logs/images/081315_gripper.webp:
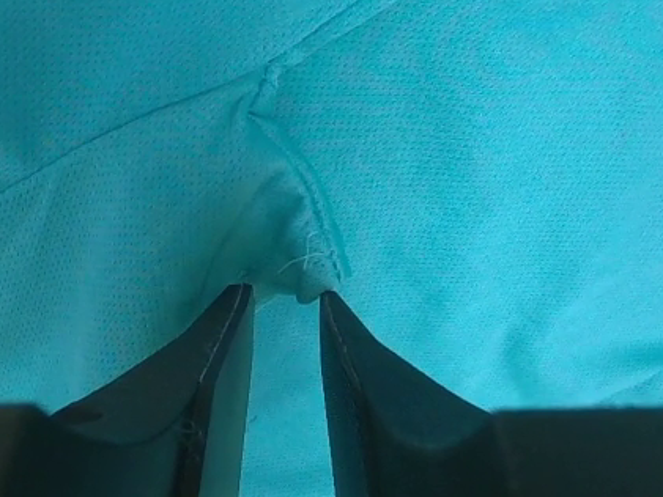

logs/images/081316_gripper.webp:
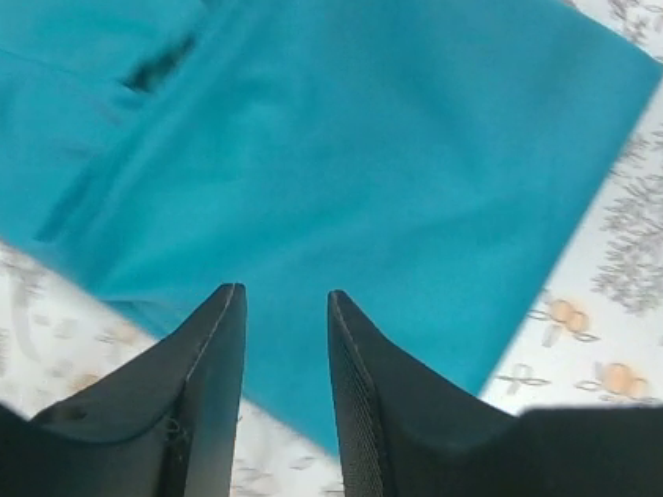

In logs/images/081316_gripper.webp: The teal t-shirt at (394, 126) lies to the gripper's right.
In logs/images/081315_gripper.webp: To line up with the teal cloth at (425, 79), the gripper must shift right.
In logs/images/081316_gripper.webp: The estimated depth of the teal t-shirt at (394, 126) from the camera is 10 inches.
